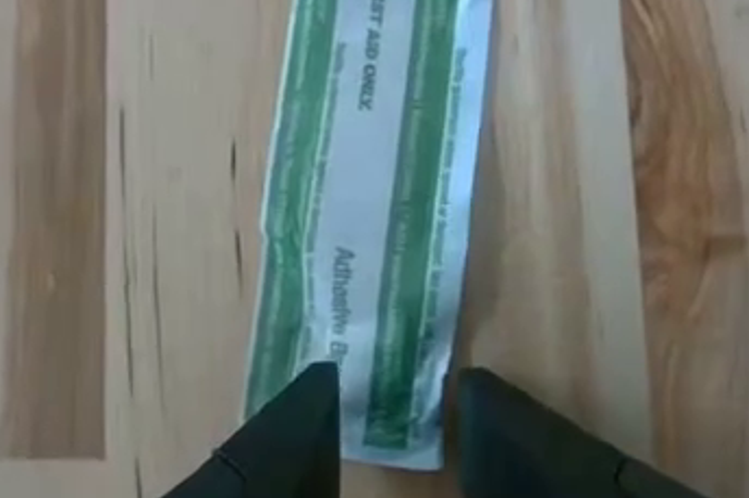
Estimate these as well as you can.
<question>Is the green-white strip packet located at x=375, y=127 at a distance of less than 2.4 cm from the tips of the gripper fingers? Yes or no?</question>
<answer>no</answer>
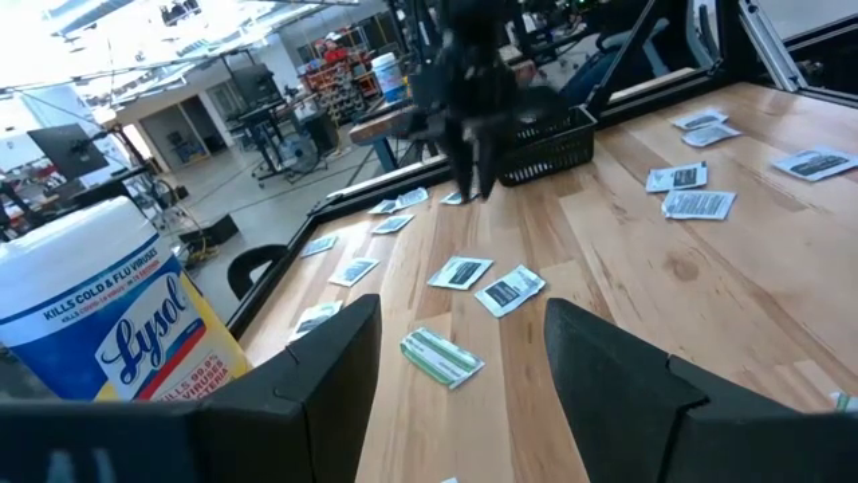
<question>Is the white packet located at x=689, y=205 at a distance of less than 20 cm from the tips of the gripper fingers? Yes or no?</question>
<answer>no</answer>
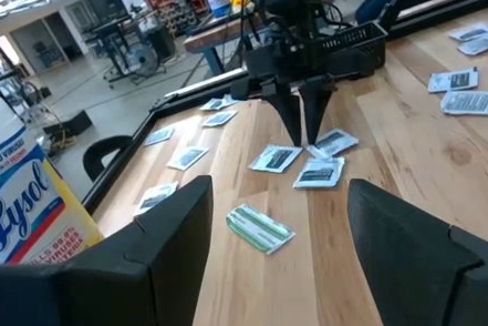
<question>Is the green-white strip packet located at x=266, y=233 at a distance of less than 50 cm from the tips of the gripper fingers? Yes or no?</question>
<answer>yes</answer>
